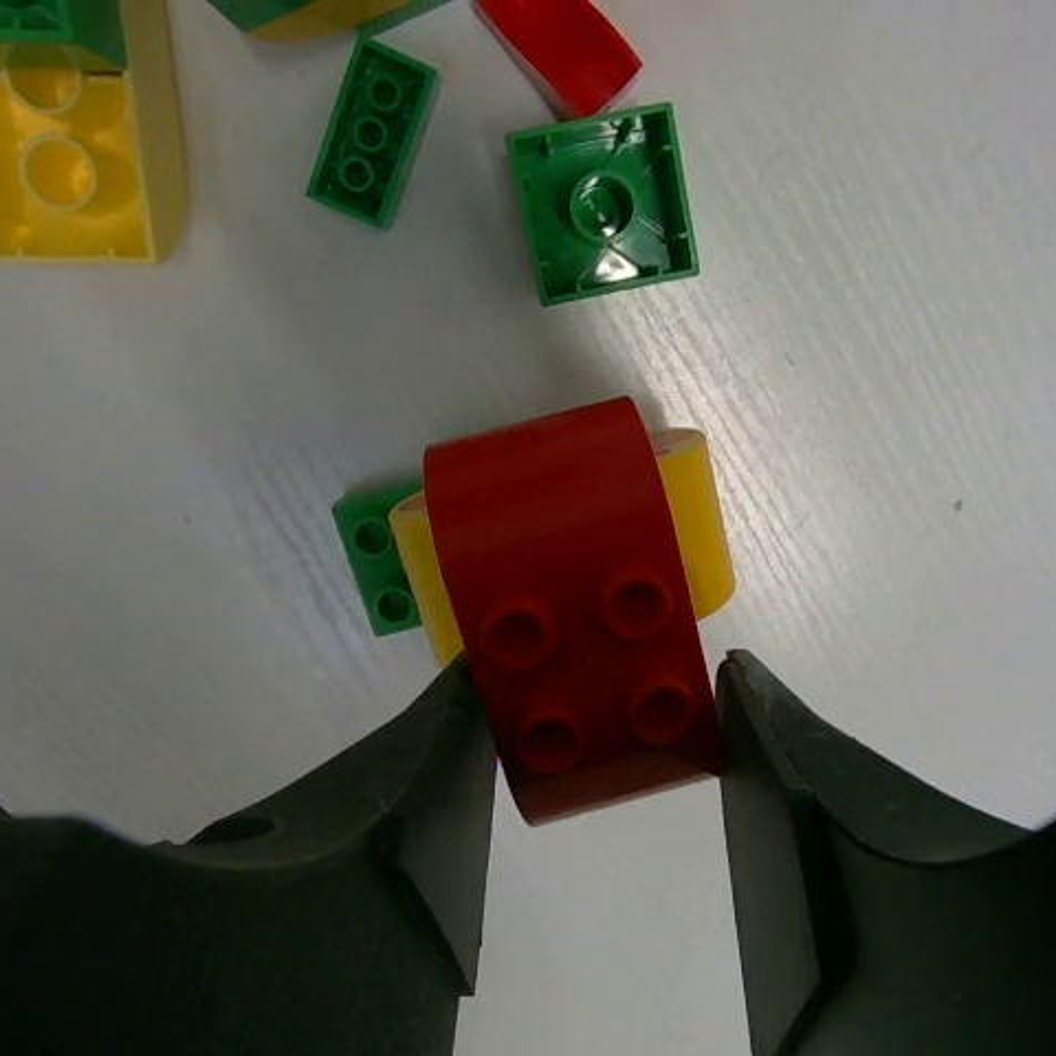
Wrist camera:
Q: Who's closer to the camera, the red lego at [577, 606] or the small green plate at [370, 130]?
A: the red lego
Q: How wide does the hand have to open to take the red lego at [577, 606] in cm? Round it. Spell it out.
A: three centimetres
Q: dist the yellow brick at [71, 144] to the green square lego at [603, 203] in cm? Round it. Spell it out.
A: nine centimetres
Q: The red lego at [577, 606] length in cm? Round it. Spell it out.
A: six centimetres
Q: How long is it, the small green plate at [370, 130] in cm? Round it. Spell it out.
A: three centimetres
